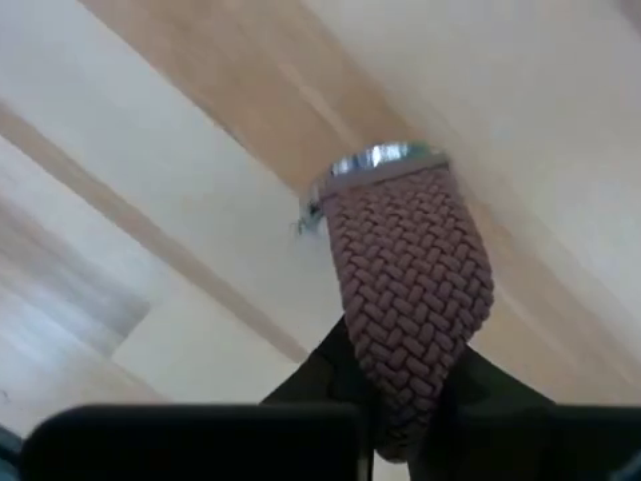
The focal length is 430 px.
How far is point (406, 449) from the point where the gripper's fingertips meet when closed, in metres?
0.039

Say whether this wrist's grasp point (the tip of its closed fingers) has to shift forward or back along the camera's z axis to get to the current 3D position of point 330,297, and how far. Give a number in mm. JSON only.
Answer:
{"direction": "forward", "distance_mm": 26}

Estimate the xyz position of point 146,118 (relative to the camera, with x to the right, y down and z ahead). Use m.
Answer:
(-0.047, -0.033, 0.119)

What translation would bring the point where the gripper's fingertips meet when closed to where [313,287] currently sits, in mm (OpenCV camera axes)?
(-18, -5, 25)

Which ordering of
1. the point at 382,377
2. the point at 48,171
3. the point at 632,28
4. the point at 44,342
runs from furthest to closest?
the point at 44,342, the point at 48,171, the point at 632,28, the point at 382,377

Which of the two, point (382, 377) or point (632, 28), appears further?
point (632, 28)

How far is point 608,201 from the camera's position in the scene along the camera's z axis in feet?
0.380

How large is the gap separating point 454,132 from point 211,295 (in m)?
0.086

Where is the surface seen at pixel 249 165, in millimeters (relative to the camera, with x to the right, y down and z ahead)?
(-20, -21, 121)

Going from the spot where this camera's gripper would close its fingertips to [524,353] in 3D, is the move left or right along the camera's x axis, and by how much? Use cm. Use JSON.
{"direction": "right", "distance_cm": 5.0}

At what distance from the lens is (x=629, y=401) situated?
0.140 metres

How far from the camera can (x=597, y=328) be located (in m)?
0.130

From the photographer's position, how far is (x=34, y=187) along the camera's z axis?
12.9 centimetres

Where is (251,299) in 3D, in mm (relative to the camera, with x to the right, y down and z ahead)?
(-21, 19, 137)

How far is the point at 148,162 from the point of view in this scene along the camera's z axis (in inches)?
4.84

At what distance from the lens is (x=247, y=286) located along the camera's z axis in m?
0.135

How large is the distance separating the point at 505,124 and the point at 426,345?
2.75 inches

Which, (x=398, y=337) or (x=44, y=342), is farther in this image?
(x=44, y=342)

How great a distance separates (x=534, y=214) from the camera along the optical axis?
11.9cm

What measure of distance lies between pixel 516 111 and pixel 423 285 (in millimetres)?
63

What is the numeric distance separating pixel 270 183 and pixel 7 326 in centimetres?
10.3

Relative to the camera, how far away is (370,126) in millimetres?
114

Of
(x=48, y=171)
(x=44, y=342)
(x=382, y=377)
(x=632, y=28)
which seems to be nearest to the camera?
(x=382, y=377)

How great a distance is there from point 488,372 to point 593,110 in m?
0.081

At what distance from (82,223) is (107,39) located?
0.053m

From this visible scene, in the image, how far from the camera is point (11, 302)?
0.144 m

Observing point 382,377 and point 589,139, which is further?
point 589,139
